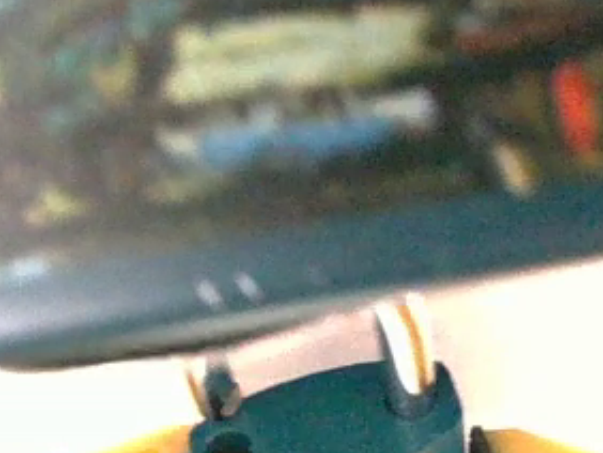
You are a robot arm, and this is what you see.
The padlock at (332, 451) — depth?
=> Approx. 7.6 cm
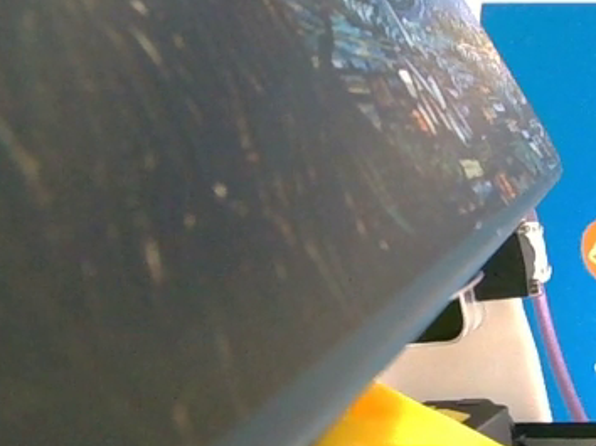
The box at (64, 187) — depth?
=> Approx. 4.3 cm
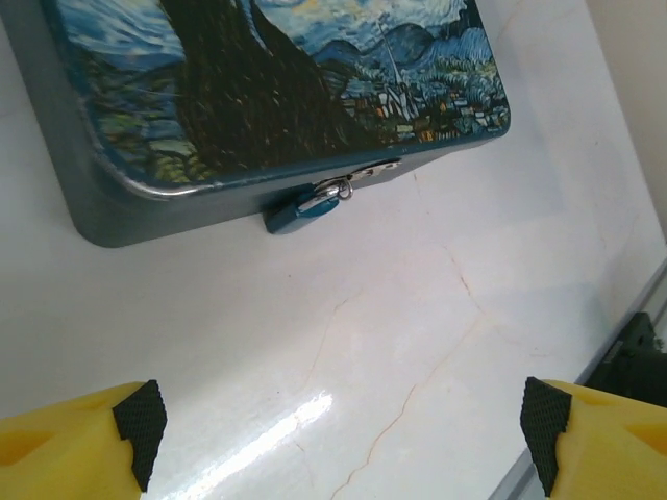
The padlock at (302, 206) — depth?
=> Approx. 16.3 cm
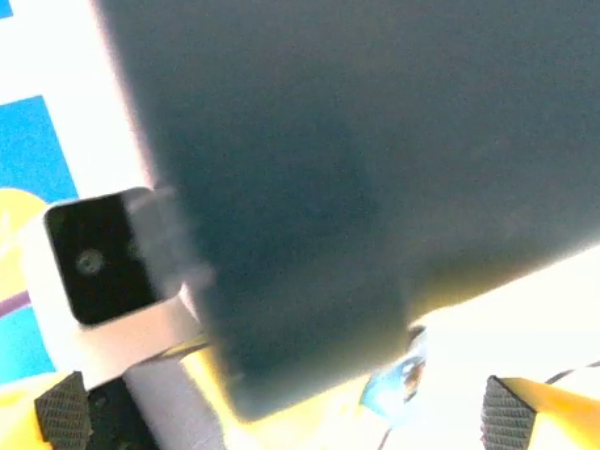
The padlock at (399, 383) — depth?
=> Approx. 11.5 cm
